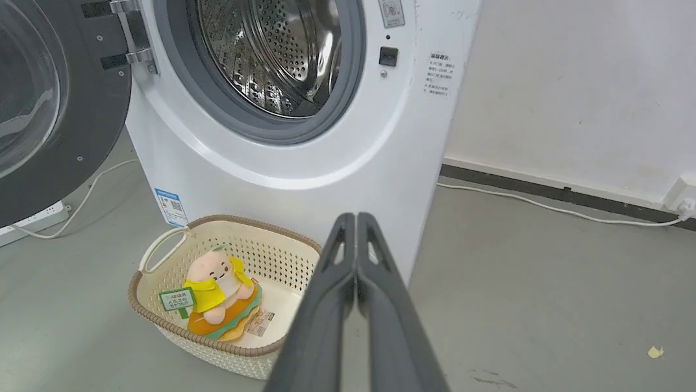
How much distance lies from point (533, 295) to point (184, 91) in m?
0.82

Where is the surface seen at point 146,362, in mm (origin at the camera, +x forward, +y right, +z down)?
(553, -360, 297)

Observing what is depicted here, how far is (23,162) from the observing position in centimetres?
44.5

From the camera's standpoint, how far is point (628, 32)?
0.70m

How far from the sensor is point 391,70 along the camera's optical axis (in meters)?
0.42

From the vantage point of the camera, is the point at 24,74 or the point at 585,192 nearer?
the point at 24,74

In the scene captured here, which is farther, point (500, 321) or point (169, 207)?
point (169, 207)

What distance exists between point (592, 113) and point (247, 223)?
2.938 feet

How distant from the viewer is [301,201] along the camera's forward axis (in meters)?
0.58

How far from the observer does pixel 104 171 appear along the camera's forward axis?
1.02 meters

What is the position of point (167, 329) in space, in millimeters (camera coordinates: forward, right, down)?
(453, -262, 194)

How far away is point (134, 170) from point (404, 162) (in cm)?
97.6

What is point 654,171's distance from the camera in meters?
0.84

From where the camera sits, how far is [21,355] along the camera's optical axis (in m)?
0.55

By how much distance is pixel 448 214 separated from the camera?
3.023ft

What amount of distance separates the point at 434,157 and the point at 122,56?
19.91 inches

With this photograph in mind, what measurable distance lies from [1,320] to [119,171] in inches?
21.67

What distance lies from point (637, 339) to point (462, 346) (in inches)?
14.54

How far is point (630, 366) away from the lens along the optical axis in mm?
575

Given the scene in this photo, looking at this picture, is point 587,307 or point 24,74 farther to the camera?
point 587,307

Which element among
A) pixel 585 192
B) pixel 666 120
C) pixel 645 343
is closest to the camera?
pixel 645 343

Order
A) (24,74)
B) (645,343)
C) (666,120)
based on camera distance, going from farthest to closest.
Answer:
(666,120), (645,343), (24,74)

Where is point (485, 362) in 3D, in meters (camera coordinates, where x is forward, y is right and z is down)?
(0.582, 0.256, 0.310)
